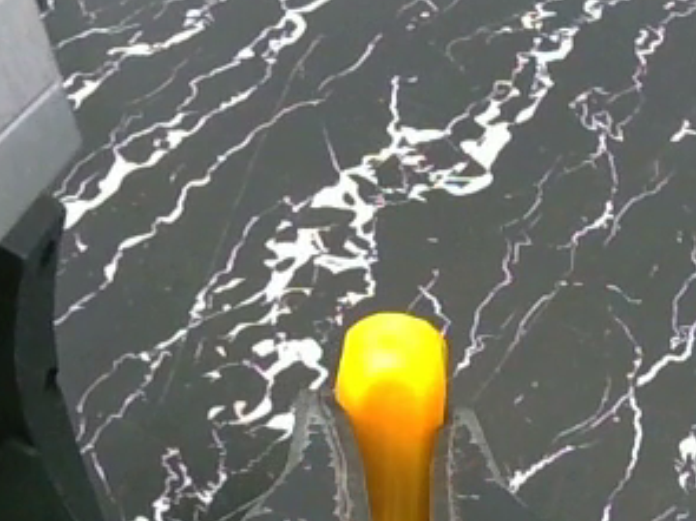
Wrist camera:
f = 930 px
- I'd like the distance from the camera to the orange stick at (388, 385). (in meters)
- 0.12 m
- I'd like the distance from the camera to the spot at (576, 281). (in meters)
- 0.34 m
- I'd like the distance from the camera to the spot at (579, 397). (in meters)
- 0.30 m
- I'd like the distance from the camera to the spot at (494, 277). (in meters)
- 0.34 m
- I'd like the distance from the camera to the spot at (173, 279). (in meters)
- 0.36 m
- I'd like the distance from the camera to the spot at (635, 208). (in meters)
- 0.36 m
